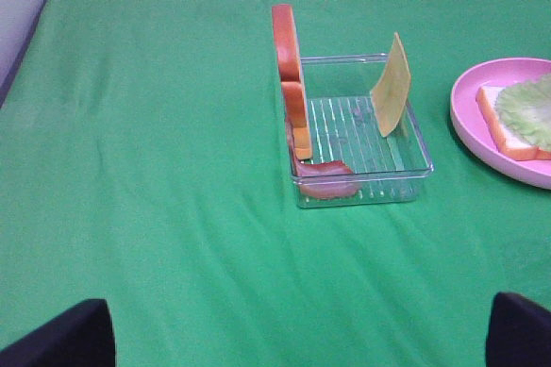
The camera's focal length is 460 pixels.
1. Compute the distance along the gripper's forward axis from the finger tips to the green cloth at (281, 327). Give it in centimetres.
21.8 cm.
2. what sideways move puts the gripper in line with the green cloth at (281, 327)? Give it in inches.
Left 0.5 in.
